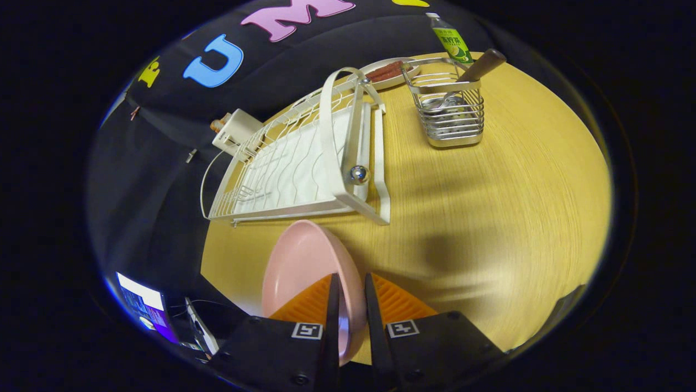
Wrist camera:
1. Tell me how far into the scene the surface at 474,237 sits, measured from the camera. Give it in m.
0.133
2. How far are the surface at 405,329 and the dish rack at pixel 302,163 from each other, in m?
0.328
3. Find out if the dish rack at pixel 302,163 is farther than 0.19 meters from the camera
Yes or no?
yes
